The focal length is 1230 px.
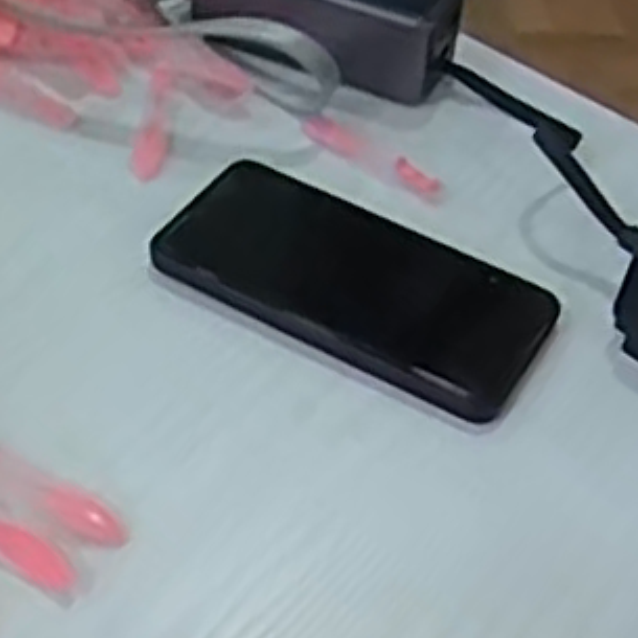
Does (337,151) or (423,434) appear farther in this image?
(337,151)

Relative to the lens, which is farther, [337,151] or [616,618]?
[337,151]

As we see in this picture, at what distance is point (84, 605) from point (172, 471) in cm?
5.9

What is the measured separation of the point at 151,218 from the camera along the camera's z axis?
0.53m

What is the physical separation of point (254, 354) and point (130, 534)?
93 mm

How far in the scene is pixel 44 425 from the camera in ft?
1.48

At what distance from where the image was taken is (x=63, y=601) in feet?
1.31

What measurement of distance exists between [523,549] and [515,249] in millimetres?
151

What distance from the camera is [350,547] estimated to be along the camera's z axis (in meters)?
0.43

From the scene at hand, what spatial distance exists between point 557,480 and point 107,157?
0.25 meters

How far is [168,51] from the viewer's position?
0.60 meters

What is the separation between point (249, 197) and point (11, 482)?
0.562 feet

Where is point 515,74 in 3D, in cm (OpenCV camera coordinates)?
(10.1, -12.5, 62.4)

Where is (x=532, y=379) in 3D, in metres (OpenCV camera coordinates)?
(0.083, 0.024, 0.479)

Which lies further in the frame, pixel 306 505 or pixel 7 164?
pixel 7 164

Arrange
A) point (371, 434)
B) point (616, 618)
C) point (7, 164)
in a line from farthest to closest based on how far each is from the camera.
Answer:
point (7, 164)
point (371, 434)
point (616, 618)

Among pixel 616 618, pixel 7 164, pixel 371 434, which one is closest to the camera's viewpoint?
pixel 616 618

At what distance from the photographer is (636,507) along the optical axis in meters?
0.44

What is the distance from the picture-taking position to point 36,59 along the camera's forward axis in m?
0.60

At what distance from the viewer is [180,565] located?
41.7cm

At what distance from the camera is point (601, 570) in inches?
16.73

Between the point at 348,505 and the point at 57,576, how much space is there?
102 mm

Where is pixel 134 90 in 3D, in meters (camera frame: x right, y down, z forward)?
(-0.088, -0.110, 0.591)
